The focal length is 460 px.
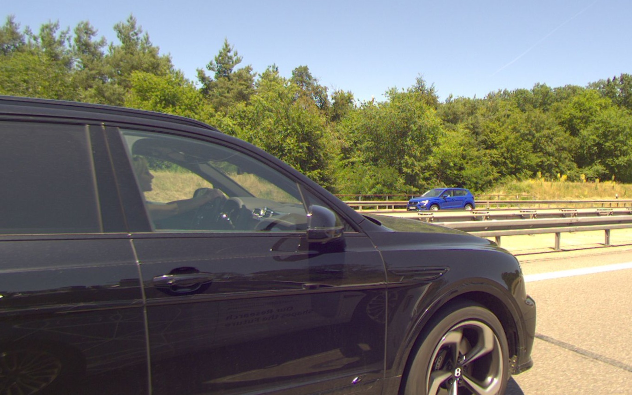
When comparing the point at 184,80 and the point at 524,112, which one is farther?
the point at 524,112

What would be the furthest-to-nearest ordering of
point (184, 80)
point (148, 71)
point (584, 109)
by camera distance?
point (584, 109) > point (184, 80) > point (148, 71)

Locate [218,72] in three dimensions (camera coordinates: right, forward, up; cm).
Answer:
(-1027, 4883, 1276)

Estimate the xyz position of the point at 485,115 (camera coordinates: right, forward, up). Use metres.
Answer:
(24.58, 64.92, 11.40)

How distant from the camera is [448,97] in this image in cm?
6505

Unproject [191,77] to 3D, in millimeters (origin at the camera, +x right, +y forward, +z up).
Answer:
(-11200, 41615, 10444)

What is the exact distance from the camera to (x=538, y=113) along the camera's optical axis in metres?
63.3

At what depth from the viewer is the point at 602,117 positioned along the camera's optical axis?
215 ft

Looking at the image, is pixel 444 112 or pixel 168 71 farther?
pixel 444 112

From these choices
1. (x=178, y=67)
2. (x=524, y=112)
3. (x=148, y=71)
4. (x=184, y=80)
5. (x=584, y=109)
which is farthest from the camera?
(x=584, y=109)

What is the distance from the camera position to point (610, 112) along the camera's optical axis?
2613 inches

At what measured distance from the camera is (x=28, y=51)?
4121 cm

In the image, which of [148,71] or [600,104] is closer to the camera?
[148,71]

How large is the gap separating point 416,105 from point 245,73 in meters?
20.9

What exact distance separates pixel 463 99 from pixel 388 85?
1440 centimetres

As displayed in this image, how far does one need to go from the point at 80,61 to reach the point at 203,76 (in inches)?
451

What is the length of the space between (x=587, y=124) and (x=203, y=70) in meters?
56.7

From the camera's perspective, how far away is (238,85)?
44466mm

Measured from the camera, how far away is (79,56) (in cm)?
4296

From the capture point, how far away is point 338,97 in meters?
78.1

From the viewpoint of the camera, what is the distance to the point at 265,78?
4319 centimetres

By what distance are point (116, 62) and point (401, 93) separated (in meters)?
30.8

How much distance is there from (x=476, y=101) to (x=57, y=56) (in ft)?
166
